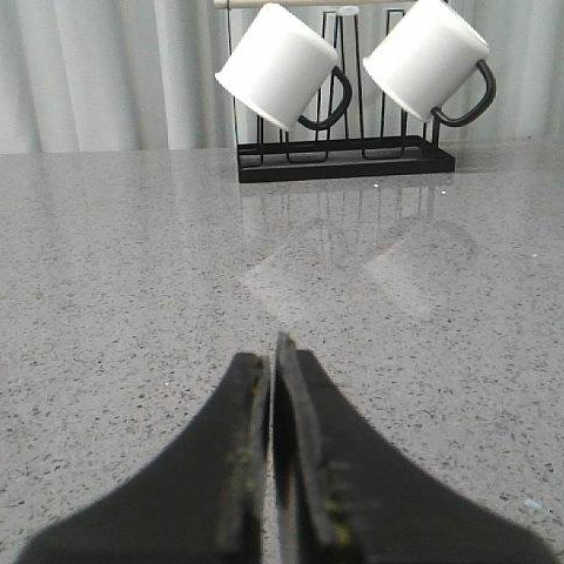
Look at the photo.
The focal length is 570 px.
Question: Let me know the depth of the cup near (279, 65). A rough figure will do. Answer in a sentence.
Answer: The distance from the camera to the cup near (279, 65) is 52 centimetres.

Question: Does the cup near (279, 65) have a width larger than 5.7 centimetres?
Answer: Yes.

Question: Who is nearer to the camera, the black handle near (477, 111) or the black rack? Answer in a sentence.
Answer: The nearer to the camera, of the black handle near (477, 111) and the black rack, is the black handle.

Question: Could you tell me how long the cup near (279, 65) is in the real world? A rough figure will do. Answer in a sentence.
Answer: In real life, the cup near (279, 65) is about 12 centimetres long.

Question: Estimate, in the real 3D scene, the distance from the black handle near (477, 111) to the cup near (279, 65). A rough figure will do. Reply in plain English.
Answer: Straight-line distance, the black handle near (477, 111) to the cup near (279, 65): 19 centimetres.

